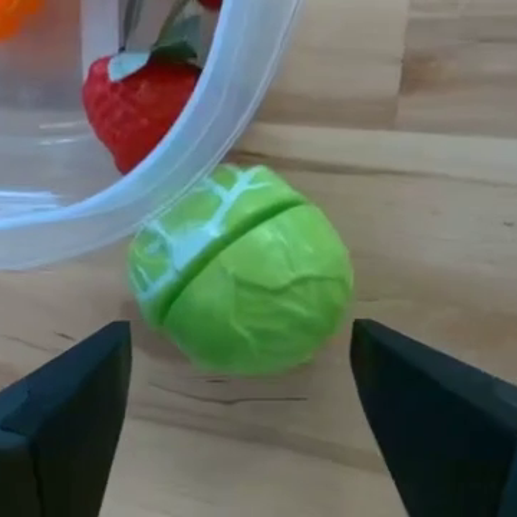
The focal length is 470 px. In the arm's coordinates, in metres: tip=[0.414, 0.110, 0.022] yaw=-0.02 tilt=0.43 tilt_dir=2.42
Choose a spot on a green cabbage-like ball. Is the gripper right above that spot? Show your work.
Green cabbage-like ball: at (246, 287)
Going straight down, the gripper lands at: (248, 341)
Gap right in the image ~ 0.001 m
Gap up in the image ~ 0.014 m
Image right, in the arm's axes = (cos(yaw), sin(yaw)) = (cos(-0.02), sin(-0.02)) = (1.000, -0.020)
Image up, in the arm's axes = (-sin(yaw), cos(yaw)) = (0.020, 1.000)
Move = gap right * image right + gap up * image up = 0.001 * (1.000, -0.020) + 0.014 * (0.020, 1.000) = (0.001, 0.014) m
Target = tip + move = (0.414, 0.110) + (0.001, 0.014) = (0.415, 0.124) m
Distance to move = sqrt(0.001**2 + 0.014**2) = 0.014 m
Lined up (within 0.02 m)? 0.014 < 0.02, so yes
